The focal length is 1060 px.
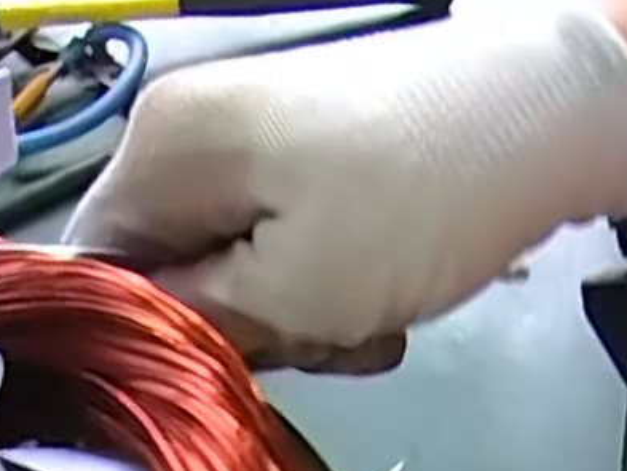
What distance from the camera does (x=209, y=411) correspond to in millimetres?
169

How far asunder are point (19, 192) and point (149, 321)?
1.073 ft

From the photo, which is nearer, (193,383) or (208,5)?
(193,383)

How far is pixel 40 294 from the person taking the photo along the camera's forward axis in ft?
0.61

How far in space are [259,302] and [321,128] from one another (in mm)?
33

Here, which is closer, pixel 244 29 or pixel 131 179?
pixel 131 179

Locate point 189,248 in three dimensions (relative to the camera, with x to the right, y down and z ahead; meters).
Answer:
(-0.023, 0.002, 0.199)

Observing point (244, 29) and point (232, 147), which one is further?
point (244, 29)

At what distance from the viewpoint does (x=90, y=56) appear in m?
0.55

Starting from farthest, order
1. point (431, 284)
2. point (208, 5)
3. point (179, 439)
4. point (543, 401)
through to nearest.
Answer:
point (208, 5) → point (543, 401) → point (431, 284) → point (179, 439)

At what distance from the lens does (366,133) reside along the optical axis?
183 mm

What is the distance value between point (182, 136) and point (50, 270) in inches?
1.30

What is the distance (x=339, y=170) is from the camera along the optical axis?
0.18 meters

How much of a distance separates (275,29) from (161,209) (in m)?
0.40

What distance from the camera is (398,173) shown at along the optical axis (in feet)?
0.60

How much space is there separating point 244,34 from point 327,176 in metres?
0.41

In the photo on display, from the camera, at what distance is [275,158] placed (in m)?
0.19

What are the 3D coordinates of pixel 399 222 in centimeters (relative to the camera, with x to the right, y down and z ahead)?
(1.5, -0.2, 18.4)

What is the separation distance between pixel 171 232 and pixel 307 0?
1.211ft

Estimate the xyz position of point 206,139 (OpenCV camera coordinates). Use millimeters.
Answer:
(-19, -17, 189)

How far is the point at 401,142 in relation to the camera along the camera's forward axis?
183mm

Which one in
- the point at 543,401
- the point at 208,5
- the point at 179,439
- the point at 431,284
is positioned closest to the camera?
the point at 179,439

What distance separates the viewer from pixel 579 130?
189 millimetres
